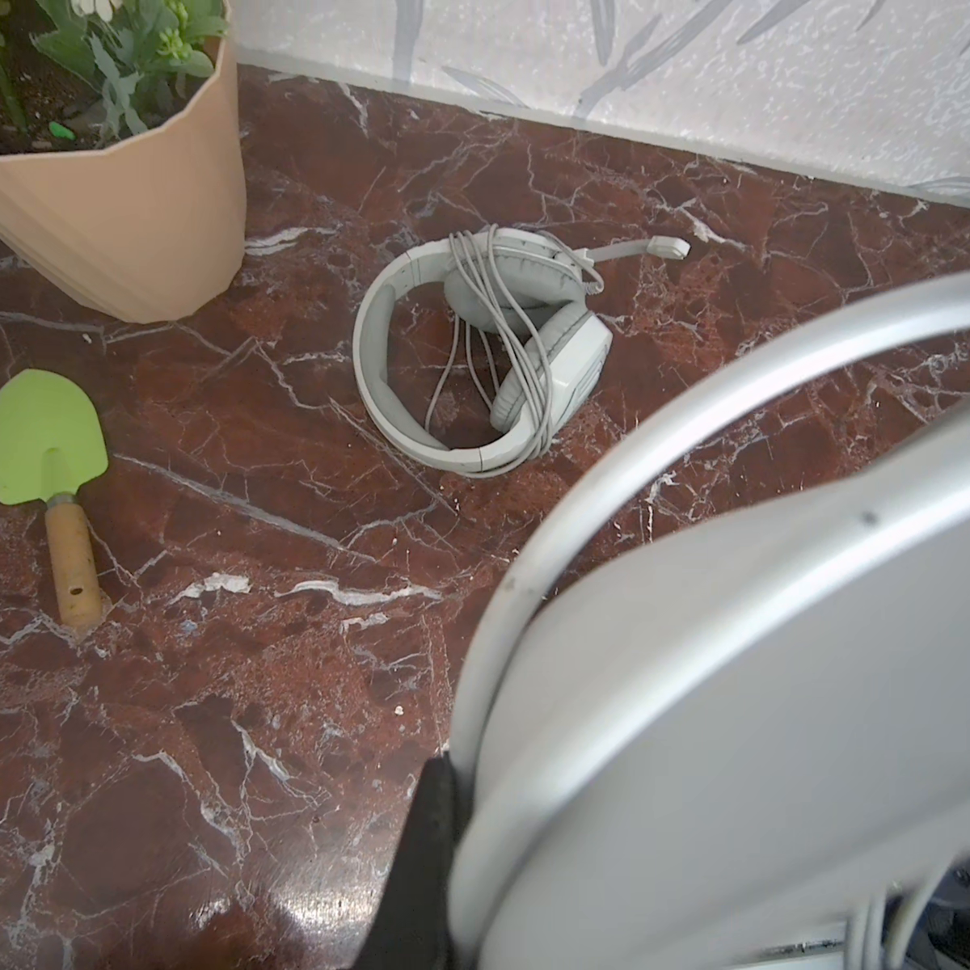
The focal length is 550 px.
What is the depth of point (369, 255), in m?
0.504
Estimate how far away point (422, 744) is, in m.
0.405
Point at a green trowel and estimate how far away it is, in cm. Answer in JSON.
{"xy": [47, 453], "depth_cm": 39.6}
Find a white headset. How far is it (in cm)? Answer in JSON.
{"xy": [510, 274], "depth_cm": 41.5}
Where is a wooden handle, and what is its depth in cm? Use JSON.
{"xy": [79, 597], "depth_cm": 35.2}
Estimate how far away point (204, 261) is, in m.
0.405
